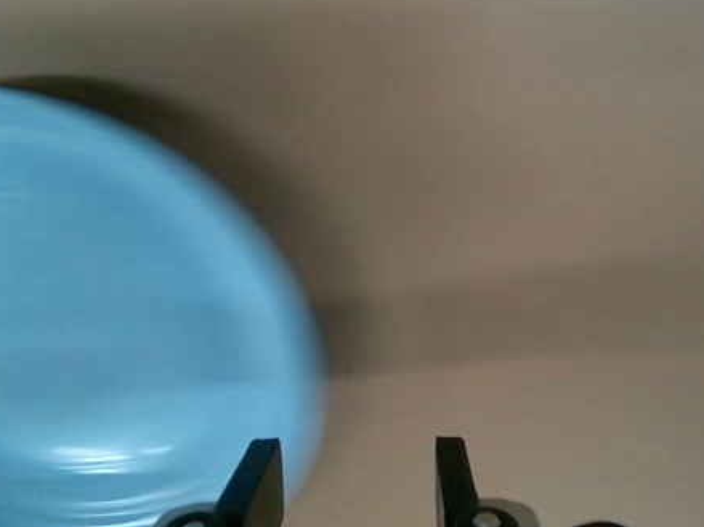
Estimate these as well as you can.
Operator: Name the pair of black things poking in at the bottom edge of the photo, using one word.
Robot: Fingers
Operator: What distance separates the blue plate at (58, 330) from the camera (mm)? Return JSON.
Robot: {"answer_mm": 231}
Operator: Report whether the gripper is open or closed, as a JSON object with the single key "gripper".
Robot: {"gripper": "open"}
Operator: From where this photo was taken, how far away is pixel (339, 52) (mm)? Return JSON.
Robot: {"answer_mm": 190}
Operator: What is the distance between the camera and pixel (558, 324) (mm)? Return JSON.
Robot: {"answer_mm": 227}
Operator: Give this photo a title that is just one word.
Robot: Tableware
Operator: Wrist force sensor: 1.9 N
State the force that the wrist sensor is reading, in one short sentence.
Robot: The wrist force sensor reads 1.9 N.
